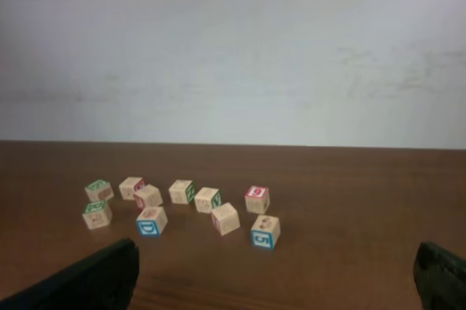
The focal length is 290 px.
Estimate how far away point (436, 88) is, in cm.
54.8
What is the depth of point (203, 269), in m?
0.369
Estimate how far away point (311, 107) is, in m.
0.618
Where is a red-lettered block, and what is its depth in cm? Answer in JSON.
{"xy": [225, 218], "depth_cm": 41.2}
